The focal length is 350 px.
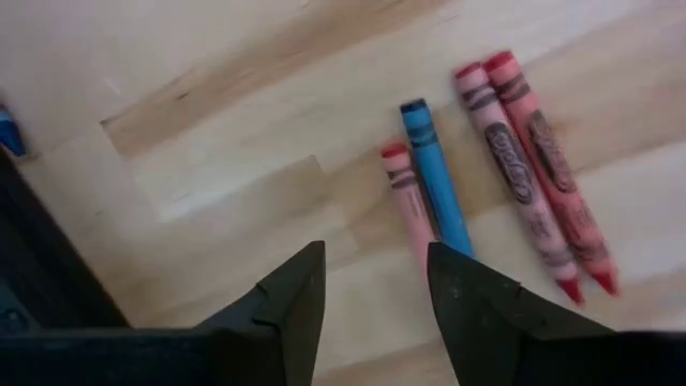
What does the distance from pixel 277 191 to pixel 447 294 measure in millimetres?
69

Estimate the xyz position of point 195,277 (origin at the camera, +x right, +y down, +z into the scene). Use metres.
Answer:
(-0.062, 0.034, 0.143)

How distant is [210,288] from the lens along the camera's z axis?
14.4 cm

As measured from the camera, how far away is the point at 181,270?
143mm

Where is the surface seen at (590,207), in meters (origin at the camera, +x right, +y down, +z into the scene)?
(0.083, 0.004, 0.117)

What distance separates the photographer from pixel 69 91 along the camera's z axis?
12.4 cm

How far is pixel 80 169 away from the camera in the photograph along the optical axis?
0.438ft

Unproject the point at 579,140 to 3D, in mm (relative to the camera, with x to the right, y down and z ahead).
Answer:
(75, -18, 110)

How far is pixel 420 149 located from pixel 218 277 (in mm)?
95

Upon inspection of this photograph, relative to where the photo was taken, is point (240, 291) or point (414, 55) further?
point (240, 291)

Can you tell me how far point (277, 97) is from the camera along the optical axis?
116 millimetres

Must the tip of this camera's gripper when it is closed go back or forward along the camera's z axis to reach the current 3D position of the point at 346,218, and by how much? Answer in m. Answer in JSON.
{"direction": "forward", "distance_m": 0.018}

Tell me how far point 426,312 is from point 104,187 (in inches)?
5.33

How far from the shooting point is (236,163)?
126 mm

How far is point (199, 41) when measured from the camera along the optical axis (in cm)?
11.3

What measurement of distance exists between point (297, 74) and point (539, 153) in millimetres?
80

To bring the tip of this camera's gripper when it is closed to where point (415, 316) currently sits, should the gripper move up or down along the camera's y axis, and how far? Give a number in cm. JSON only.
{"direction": "down", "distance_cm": 2.9}

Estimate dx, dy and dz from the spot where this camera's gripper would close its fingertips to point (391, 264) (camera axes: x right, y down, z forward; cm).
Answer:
(0.7, 0.7, 2.2)

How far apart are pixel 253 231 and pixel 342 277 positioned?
39 millimetres

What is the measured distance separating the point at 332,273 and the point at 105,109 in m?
0.103

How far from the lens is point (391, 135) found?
0.381ft

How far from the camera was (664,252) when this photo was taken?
0.388ft

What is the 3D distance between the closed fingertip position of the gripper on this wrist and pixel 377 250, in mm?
21

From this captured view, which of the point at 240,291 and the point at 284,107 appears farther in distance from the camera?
the point at 240,291
